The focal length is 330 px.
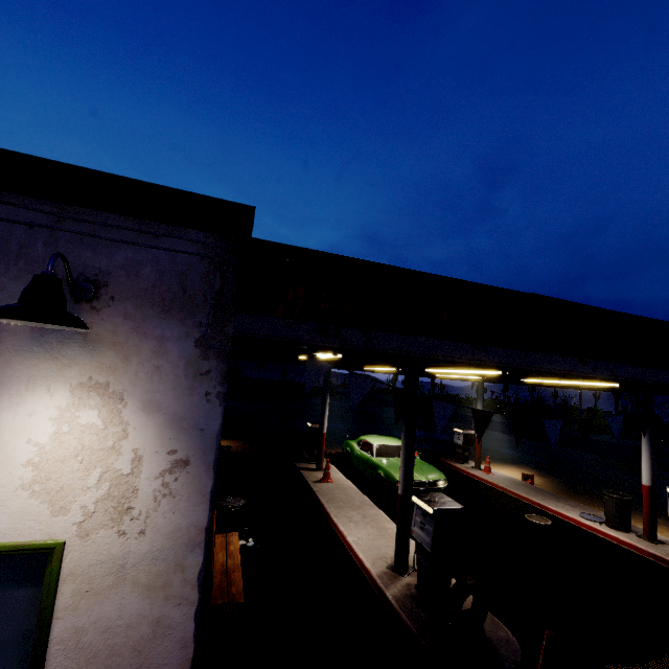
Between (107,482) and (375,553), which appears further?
(375,553)

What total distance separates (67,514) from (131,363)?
1056 mm

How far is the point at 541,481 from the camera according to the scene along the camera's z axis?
1406 cm

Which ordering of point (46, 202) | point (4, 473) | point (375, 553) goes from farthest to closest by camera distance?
1. point (375, 553)
2. point (46, 202)
3. point (4, 473)

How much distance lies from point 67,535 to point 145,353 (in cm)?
127

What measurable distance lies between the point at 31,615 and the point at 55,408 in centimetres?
133

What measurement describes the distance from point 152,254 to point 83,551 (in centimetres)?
209

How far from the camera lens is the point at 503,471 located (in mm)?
15195

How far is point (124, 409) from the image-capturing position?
2.38 m

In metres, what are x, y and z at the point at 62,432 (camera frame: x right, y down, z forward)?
(-1.83, 0.66, 2.25)

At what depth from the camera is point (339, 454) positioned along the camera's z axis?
15961mm

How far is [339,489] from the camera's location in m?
10.5

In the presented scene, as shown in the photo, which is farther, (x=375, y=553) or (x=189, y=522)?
(x=375, y=553)

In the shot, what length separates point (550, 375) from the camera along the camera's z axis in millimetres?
7930

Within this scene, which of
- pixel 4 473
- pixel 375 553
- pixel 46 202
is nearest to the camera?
pixel 4 473

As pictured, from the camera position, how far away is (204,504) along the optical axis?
2.48 meters

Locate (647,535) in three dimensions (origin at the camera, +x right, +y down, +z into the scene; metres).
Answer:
(8.15, 5.24, 8.71)

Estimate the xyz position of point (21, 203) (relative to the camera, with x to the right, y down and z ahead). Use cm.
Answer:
(-214, -90, 229)

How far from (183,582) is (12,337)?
2061mm

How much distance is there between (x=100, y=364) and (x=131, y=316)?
0.39m

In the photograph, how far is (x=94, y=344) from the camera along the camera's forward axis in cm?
235

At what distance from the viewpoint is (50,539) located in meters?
2.18
